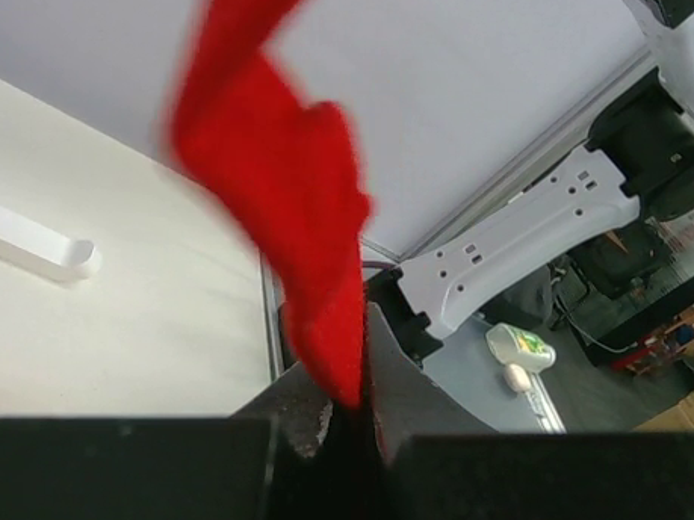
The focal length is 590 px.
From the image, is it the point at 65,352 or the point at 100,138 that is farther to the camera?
the point at 100,138

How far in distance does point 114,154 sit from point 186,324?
20.7 cm

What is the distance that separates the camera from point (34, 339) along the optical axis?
1.367 ft

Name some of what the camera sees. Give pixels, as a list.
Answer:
- red sock (291, 165)

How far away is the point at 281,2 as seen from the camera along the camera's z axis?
0.190 feet

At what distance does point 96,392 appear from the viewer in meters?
0.424

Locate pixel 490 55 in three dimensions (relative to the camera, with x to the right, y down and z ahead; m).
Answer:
(0.175, -0.249, 0.708)

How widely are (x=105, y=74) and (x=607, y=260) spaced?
393.3 centimetres

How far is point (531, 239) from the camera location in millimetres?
464

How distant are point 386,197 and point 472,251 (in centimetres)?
37.2

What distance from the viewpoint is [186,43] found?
0.625m

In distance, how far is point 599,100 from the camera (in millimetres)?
773

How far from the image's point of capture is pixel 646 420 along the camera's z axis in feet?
13.771

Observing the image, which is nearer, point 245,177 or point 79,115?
point 245,177

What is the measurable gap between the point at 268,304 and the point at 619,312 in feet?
13.408

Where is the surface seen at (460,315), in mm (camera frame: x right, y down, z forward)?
(94, 45, 490)

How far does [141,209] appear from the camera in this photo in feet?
1.914

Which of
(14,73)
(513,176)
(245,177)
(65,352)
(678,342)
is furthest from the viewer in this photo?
(678,342)
